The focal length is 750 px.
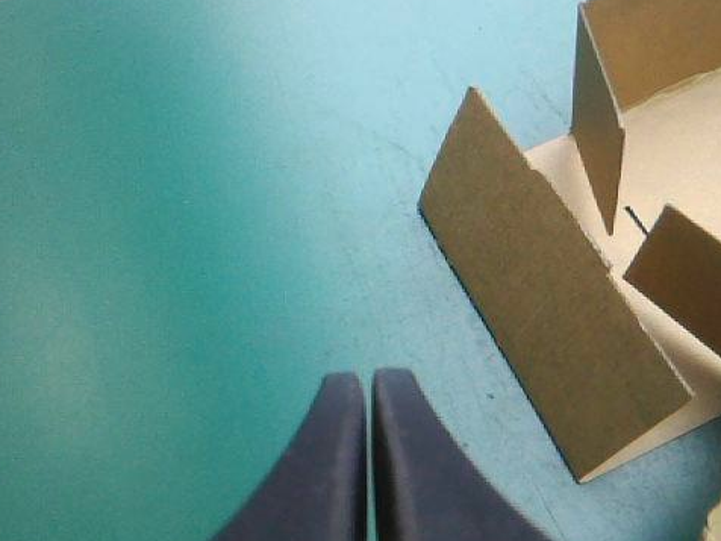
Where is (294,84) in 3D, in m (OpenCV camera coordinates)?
(-0.045, -0.127, 0.503)

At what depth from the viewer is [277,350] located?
0.42 meters

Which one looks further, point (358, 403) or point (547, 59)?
point (547, 59)

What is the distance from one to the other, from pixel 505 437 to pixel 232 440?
141 mm

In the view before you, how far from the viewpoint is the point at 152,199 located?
475 millimetres

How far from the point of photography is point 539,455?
0.38 meters

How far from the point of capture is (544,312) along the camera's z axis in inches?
14.12

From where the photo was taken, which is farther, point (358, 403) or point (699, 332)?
point (699, 332)

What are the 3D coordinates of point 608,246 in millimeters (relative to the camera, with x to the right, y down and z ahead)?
(139, -14, 421)

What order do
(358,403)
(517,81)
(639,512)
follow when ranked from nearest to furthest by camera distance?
1. (358,403)
2. (639,512)
3. (517,81)

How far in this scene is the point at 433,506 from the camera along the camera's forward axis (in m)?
0.08

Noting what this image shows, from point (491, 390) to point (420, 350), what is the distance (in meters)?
0.04

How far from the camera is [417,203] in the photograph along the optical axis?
0.45 m

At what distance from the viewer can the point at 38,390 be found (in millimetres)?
427

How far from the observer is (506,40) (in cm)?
49.8

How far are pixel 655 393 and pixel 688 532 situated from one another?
88mm

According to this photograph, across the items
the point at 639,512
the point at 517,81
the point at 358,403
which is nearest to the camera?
the point at 358,403

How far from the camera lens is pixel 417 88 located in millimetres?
489

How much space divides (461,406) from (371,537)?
0.11 meters

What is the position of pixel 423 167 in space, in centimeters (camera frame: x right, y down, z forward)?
(3.9, -6.4, 46.1)

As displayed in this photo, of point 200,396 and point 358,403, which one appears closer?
point 358,403

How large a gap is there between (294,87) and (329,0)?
0.08 meters

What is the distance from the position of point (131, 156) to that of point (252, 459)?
0.22 meters
